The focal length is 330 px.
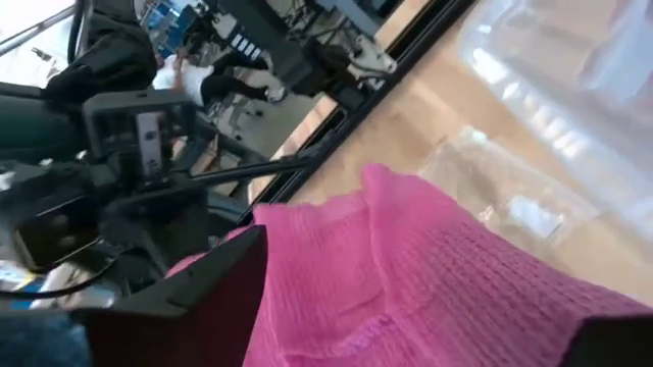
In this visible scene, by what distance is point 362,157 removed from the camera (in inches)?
20.60

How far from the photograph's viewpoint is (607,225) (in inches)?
9.73

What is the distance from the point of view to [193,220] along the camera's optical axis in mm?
222

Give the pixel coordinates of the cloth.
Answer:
[429,275]

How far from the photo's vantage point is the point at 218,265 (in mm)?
72

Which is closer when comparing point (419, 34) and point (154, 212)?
point (154, 212)

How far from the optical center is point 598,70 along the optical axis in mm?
299

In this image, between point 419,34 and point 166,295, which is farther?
point 419,34

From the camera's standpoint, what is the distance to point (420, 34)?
510 mm

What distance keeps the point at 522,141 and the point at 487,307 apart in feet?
0.986

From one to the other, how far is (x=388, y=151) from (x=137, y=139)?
1.133 ft

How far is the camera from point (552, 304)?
61 mm

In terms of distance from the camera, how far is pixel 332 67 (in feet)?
1.631

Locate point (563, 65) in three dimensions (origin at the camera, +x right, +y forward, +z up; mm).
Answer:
(236, 326, 116)

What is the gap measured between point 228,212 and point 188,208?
0.478 metres

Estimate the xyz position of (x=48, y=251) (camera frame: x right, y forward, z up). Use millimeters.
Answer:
(-176, 209, -44)

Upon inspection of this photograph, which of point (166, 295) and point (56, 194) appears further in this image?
point (56, 194)

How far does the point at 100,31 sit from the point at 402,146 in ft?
1.178
